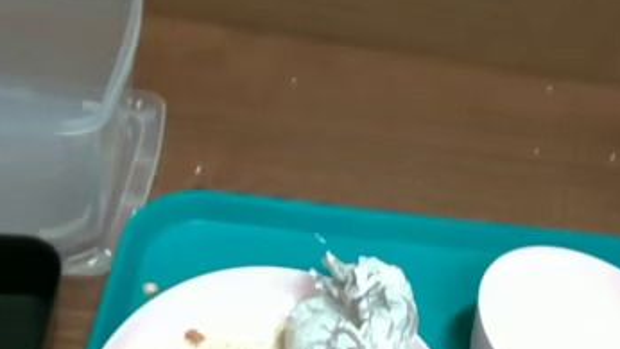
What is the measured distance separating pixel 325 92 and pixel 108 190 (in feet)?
0.81

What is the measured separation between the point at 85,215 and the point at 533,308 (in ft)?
0.91

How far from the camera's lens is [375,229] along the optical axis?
1.320 ft

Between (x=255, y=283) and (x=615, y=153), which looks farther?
(x=615, y=153)

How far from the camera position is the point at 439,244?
1.339 feet

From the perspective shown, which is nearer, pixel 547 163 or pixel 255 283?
pixel 255 283

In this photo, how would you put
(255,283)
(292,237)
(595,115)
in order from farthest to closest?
(595,115) > (292,237) > (255,283)

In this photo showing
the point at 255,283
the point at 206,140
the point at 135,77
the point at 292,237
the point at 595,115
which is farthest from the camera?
the point at 595,115

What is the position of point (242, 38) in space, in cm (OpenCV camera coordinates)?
(-6.9, -13.8, 59.5)

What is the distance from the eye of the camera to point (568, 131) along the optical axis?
558 millimetres

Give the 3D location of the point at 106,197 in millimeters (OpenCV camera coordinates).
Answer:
(-126, 15, 356)

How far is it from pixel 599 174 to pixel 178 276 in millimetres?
372

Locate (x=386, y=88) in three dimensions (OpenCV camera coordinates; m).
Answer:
(0.072, -0.082, 0.565)

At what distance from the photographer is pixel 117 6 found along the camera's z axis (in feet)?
1.34

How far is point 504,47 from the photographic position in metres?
0.62

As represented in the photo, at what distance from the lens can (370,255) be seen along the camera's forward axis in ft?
1.29

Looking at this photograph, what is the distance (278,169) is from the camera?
446mm

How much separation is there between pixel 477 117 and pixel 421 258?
0.672 feet

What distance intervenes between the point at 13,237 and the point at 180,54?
0.29m

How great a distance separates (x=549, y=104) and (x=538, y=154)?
0.10m

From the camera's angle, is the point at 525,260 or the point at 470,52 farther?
the point at 470,52

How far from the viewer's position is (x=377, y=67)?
0.59 m

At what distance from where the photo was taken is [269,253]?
378mm
